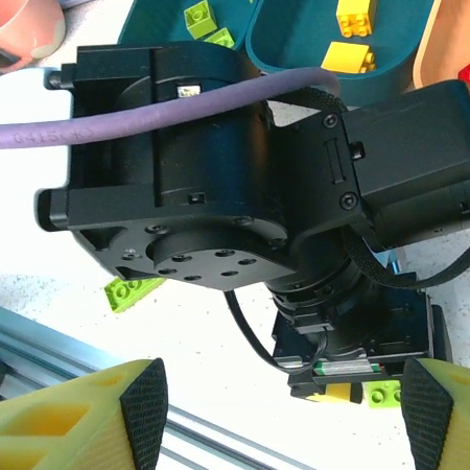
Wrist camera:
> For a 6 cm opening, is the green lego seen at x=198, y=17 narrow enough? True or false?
True
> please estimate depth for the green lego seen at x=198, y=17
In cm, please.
About 49.1 cm
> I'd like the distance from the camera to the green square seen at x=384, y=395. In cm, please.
About 29.8 cm
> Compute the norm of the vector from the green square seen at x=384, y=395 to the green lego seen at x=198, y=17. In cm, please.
About 45.8 cm
